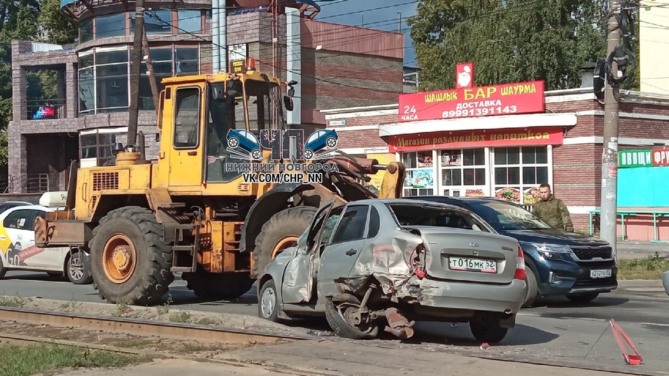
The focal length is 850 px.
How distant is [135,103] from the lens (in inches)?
959

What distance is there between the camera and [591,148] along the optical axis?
27807 millimetres

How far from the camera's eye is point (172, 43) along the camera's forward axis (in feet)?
141

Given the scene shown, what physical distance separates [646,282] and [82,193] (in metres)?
10.5

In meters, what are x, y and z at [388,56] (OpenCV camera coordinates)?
(3.17, -7.67, 49.51)

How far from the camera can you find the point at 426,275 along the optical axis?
27.6 ft

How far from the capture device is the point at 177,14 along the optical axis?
4328 centimetres

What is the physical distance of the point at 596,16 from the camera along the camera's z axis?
49721mm

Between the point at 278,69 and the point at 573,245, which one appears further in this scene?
the point at 278,69

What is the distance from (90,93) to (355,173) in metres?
34.9

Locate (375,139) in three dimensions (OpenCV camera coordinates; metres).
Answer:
(1.66, -1.94, 34.04)

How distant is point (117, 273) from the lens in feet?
42.9

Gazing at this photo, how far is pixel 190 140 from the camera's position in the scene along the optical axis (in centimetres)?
1286

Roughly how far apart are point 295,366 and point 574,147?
2261 cm

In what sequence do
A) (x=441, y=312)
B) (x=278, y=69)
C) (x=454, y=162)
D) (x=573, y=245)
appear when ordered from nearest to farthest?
(x=441, y=312)
(x=573, y=245)
(x=454, y=162)
(x=278, y=69)

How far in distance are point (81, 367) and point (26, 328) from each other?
12.1ft

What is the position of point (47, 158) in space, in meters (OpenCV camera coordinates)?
(-16.52, -1.71, 49.00)

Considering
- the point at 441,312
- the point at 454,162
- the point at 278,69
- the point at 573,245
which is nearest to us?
the point at 441,312

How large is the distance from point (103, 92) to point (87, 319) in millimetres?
34533

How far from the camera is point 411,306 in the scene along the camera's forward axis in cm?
872

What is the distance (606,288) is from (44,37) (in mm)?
53401

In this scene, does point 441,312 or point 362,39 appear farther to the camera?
point 362,39

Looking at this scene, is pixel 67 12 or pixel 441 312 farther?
pixel 67 12
